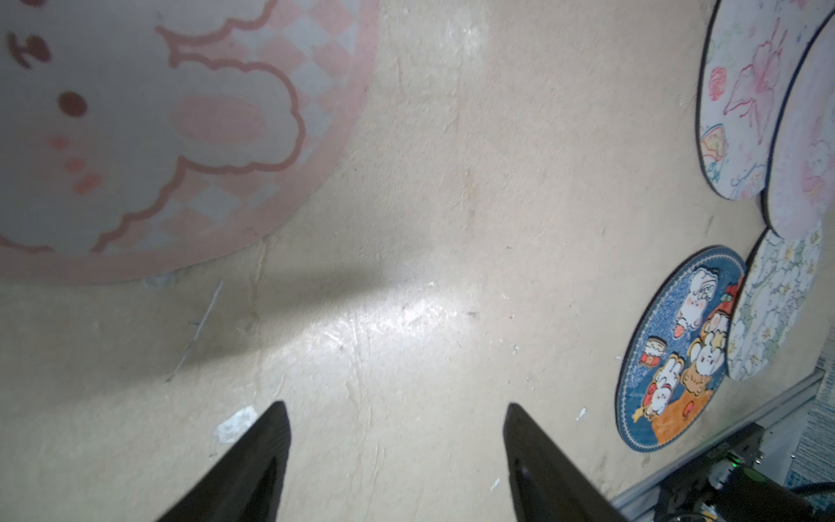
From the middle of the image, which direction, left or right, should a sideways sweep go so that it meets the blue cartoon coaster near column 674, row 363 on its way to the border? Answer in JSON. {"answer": "right"}
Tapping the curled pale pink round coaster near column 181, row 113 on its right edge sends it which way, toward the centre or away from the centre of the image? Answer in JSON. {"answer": "away from the centre"}
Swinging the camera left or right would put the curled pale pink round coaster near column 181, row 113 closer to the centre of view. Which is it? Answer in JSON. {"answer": "left"}
